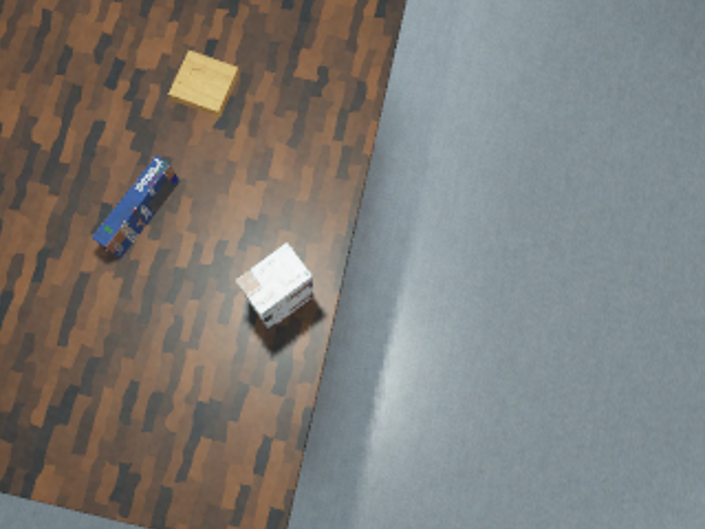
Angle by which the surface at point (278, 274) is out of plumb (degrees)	90
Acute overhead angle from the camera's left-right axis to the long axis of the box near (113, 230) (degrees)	56
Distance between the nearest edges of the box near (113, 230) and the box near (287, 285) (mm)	192
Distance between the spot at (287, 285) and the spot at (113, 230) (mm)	280
